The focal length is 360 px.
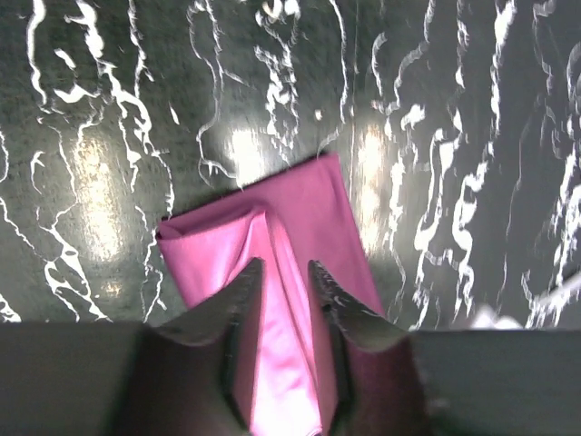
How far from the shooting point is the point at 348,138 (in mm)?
275

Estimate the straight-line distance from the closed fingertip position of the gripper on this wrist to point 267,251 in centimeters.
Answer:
12.9

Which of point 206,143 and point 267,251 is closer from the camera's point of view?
point 206,143

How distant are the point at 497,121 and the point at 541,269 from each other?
0.590 ft

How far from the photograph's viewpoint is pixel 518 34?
0.287m

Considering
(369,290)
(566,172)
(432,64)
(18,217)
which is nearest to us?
(18,217)

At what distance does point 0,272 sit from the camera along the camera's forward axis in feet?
0.786

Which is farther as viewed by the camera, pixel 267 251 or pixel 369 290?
pixel 369 290

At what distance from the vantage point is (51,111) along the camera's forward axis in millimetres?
219

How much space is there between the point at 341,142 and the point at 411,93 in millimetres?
68

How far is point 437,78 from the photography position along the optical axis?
280 mm

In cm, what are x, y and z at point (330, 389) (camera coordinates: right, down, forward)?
(0.7, 3.1, 6.6)

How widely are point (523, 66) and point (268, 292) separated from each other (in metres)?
0.287

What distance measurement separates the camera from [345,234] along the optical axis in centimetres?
29.8

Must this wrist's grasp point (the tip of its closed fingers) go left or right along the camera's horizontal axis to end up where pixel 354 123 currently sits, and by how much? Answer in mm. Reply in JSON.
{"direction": "right", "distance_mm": 50}

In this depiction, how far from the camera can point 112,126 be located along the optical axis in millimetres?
231

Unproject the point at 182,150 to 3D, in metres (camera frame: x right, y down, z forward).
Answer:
(-0.077, -0.050, 0.246)

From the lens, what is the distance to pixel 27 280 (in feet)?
0.806

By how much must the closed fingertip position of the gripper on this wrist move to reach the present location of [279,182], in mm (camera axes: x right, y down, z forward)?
(-8, -49, 119)

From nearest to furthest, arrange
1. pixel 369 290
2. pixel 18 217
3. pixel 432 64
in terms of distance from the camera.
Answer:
pixel 18 217
pixel 432 64
pixel 369 290

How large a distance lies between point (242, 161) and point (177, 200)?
0.055 m

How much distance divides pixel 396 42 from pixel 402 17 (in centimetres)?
1.7

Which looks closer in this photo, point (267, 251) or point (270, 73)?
point (270, 73)

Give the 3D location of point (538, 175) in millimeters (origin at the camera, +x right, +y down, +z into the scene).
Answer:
(238, -44, 337)

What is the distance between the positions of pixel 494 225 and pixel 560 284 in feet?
0.442

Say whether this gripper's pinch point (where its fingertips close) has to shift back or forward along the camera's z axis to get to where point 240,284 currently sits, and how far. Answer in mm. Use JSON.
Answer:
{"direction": "back", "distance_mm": 41}

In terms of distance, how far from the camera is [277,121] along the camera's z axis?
0.257 meters
